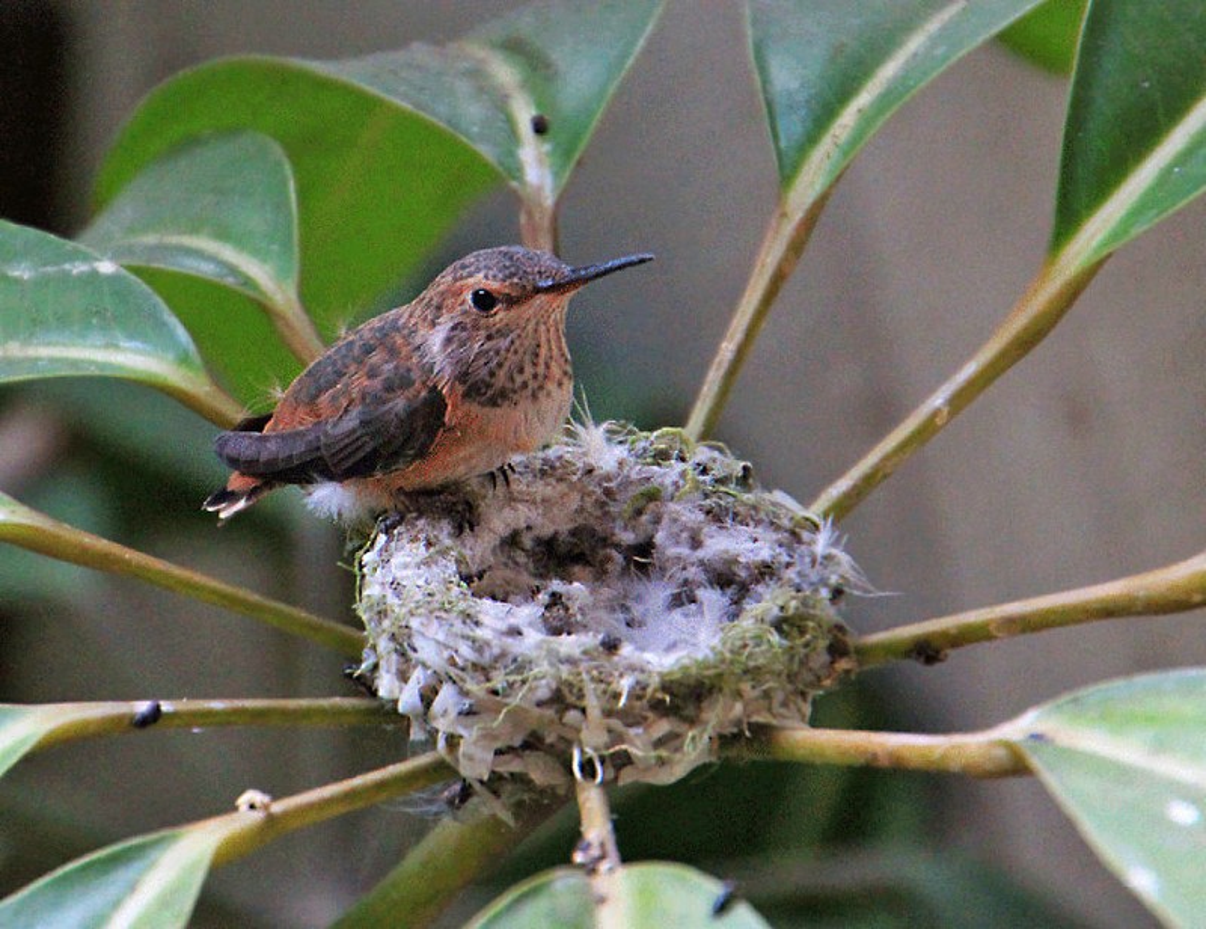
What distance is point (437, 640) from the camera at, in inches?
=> 9.3 inches
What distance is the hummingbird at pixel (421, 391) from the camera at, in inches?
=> 10.4 inches
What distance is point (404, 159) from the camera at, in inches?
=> 12.5 inches
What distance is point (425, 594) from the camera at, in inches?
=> 9.7 inches
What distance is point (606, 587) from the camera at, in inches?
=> 11.1 inches
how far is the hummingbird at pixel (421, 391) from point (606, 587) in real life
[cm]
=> 4.1 centimetres
